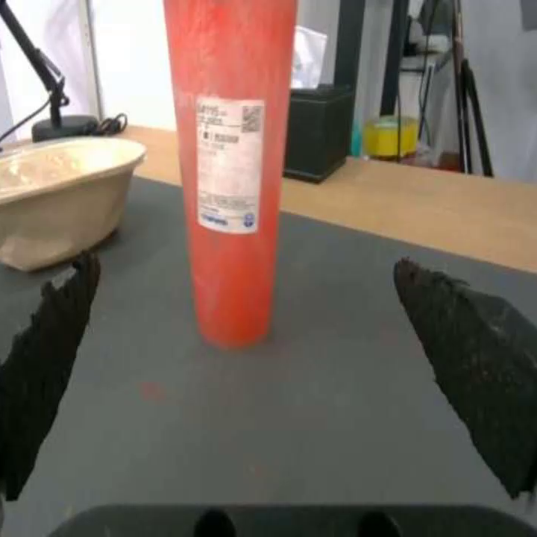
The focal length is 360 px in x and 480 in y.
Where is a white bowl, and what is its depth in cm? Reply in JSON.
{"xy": [36, 203], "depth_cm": 31.0}
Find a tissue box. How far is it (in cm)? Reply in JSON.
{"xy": [322, 110], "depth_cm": 49.6}
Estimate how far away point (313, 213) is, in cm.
43.2
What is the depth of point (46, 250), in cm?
34.1
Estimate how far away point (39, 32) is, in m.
0.979
